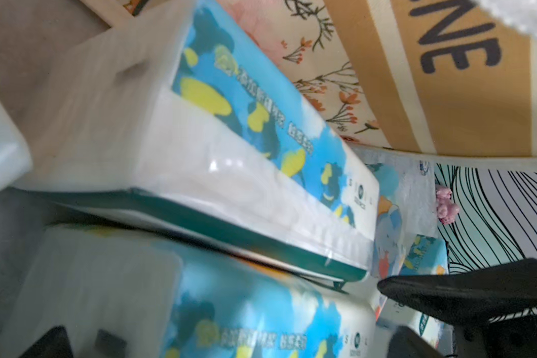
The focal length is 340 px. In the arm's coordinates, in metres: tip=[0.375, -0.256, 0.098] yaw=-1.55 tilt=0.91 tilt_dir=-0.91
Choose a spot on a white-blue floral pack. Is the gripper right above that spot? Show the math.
White-blue floral pack: at (118, 297)
Going straight down, the gripper lands at: (230, 336)
Offset right in the image: about -0.023 m
Offset up in the image: about 0.010 m
Image right, in the arm's axes = (cos(yaw), sin(yaw)) = (cos(-1.55), sin(-1.55)) = (0.021, -1.000)
Image up, in the arm's axes = (-sin(yaw), cos(yaw)) = (1.000, 0.021)
Move = offset right * image right + offset up * image up = -0.023 * (0.021, -1.000) + 0.010 * (1.000, 0.021) = (0.010, 0.023) m
Target = tip + move = (0.375, -0.256) + (0.010, 0.023) = (0.385, -0.233) m
Distance to move = sqrt(0.010^2 + 0.023^2) = 0.025 m
Lined up (within 0.02 m)? 0.025 >= 0.02, so no
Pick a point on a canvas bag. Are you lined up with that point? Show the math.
Canvas bag: at (436, 44)
Going straight down, the gripper lands at: (230, 336)
Offset right in the image: about 0.099 m
Offset up in the image: about 0.092 m
Image right, in the arm's axes = (cos(yaw), sin(yaw)) = (cos(-1.55), sin(-1.55)) = (0.021, -1.000)
Image up, in the arm's axes = (-sin(yaw), cos(yaw)) = (1.000, 0.021)
Move = offset right * image right + offset up * image up = 0.099 * (0.021, -1.000) + 0.092 * (1.000, 0.021) = (0.094, -0.097) m
Target = tip + move = (0.375, -0.256) + (0.094, -0.097) = (0.469, -0.353) m
Distance to move = sqrt(0.094^2 + (-0.097)^2) = 0.135 m
Lined up (within 0.02 m)? 0.135 >= 0.02, so no
